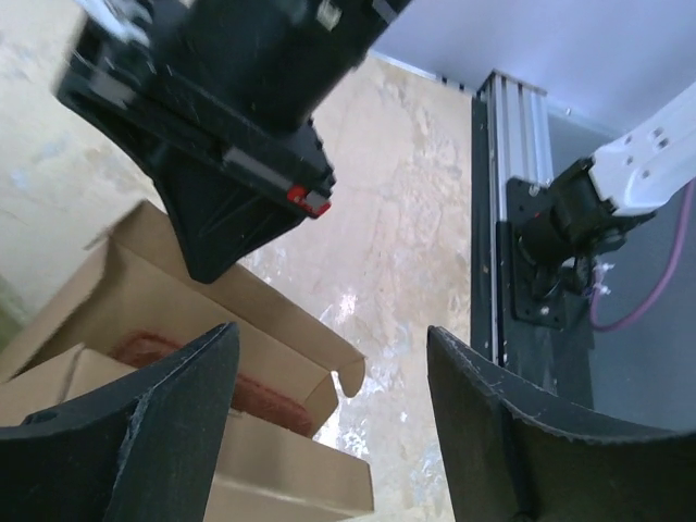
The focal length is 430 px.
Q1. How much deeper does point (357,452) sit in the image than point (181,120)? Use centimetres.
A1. 22.8 cm farther.

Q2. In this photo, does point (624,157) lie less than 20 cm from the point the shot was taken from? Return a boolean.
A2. false

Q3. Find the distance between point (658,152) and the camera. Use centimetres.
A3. Roughly 34.6 cm from the viewpoint.

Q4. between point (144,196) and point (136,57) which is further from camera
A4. That's point (144,196).

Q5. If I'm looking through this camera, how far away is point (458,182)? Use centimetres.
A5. Close to 54.4 cm.

